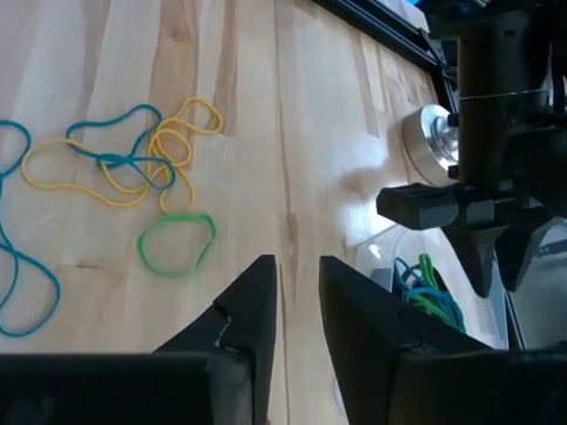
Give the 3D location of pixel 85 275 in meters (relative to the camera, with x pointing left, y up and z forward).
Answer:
(0.130, -0.041, 0.246)

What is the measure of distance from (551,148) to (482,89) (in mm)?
58

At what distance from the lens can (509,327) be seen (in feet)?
1.701

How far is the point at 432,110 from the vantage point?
0.571 m

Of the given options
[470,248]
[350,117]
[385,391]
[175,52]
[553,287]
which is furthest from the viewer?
[553,287]

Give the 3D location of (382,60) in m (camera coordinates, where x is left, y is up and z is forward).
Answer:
(-0.156, 0.240, 0.612)

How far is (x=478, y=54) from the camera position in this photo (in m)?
0.259

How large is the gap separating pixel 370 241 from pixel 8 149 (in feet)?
1.123

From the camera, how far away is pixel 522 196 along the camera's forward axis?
0.273 metres

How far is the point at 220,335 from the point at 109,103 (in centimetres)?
29.2

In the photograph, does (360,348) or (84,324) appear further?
(84,324)

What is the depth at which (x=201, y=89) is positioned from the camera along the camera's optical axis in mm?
364

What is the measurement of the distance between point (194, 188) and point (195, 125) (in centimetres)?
6.3

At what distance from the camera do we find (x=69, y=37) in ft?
0.983

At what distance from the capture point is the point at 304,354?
32.7 centimetres

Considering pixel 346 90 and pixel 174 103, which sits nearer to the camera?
pixel 174 103

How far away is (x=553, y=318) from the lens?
8.510 feet

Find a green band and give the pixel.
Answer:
(177, 246)
